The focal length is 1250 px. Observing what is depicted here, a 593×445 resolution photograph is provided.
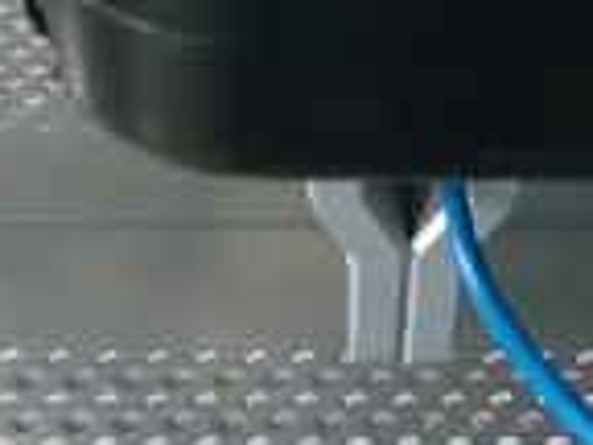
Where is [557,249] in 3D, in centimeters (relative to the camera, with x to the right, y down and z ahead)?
(11.6, 1.2, 55.3)

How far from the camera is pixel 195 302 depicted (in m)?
0.527

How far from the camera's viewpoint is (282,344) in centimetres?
51.7

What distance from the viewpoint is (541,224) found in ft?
1.843

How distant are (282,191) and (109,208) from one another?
0.078 metres

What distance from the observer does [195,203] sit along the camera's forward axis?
55.9 cm

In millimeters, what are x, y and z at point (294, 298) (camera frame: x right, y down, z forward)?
(-1, 32, 530)

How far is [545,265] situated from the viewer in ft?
1.797

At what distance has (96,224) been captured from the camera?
550 mm

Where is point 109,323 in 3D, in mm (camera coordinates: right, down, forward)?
(-78, 42, 519)

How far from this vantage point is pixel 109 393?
1.636 ft

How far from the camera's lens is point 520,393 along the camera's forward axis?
50.7cm

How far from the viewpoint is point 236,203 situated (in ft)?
1.837
